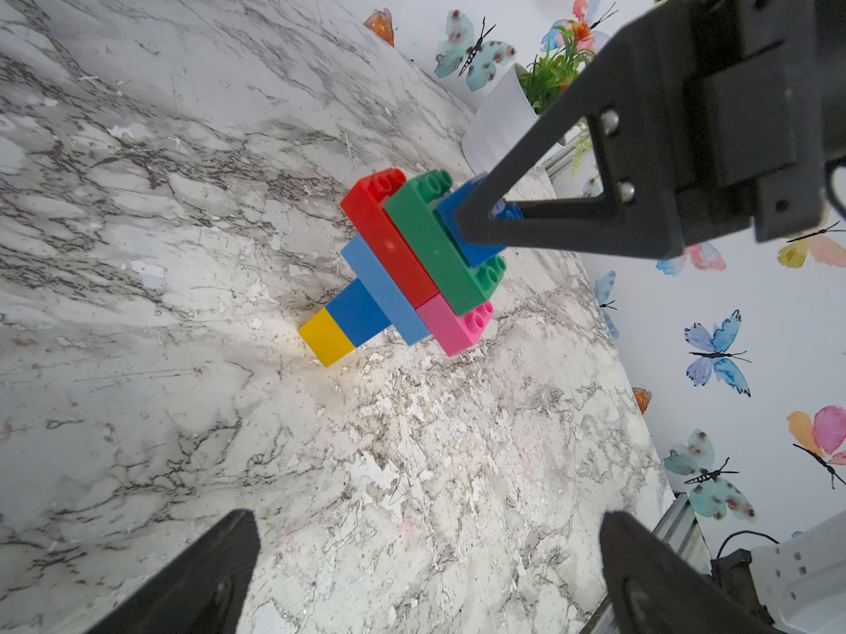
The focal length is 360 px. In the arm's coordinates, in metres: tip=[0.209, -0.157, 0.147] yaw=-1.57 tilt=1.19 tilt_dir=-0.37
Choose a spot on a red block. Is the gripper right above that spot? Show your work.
Red block: at (407, 263)
Where the gripper would land: (243, 546)
Offset right in the picture: about 0.009 m
Offset up in the picture: about 0.108 m
Picture right, in the arm's axes = (cos(yaw), sin(yaw)) = (cos(-1.57), sin(-1.57)) = (0.001, -1.000)
Picture up, in the arm's axes = (-sin(yaw), cos(yaw)) = (1.000, 0.001)
Move = offset right * picture right + offset up * picture up = 0.009 * (0.001, -1.000) + 0.108 * (1.000, 0.001) = (0.108, -0.009) m
Goal = tip + move = (0.209, -0.157) + (0.108, -0.009) = (0.317, -0.166) m
Distance to move = sqrt(0.108^2 + (-0.009)^2) = 0.108 m
Lined up (within 0.02 m)? 0.108 >= 0.02, so no
